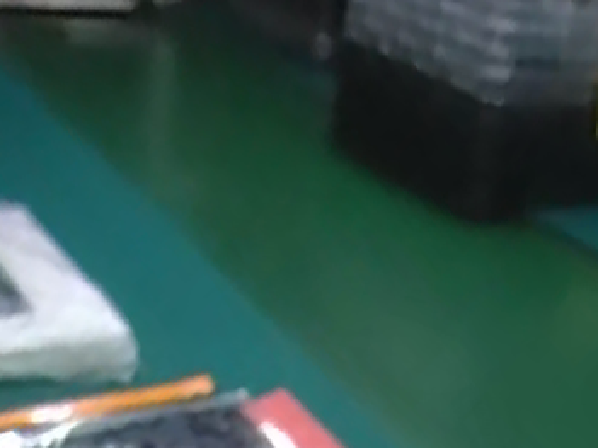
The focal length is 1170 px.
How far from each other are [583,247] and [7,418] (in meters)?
0.889

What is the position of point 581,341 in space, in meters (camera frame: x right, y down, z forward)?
(0.365, 0.152, 1.490)

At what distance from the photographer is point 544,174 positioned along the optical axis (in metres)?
1.444

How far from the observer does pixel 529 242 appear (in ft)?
4.866

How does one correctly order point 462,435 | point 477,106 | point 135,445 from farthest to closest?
point 462,435, point 477,106, point 135,445

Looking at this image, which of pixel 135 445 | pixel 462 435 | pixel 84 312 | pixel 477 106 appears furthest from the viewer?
pixel 462 435

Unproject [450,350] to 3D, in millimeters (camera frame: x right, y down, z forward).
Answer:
(196, 163, 1503)

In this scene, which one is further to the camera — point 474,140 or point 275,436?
point 474,140

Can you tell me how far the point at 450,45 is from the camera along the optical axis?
4.727ft

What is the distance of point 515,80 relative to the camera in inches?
53.51

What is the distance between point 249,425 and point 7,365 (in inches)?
8.52

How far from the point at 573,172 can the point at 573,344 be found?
0.224 meters

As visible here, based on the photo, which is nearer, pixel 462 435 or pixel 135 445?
pixel 135 445

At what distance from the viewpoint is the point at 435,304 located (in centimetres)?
148.9

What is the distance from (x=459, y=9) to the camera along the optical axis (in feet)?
4.609

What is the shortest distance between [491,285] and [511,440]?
20.4cm

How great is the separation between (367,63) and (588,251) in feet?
1.231

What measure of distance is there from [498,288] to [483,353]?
8.8 centimetres

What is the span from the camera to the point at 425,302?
1487 millimetres

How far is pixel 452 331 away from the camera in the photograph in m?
1.497

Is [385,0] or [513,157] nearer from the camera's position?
[513,157]

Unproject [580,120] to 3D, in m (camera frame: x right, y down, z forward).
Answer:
(0.342, -0.127, 1.413)

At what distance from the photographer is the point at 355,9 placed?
5.504ft
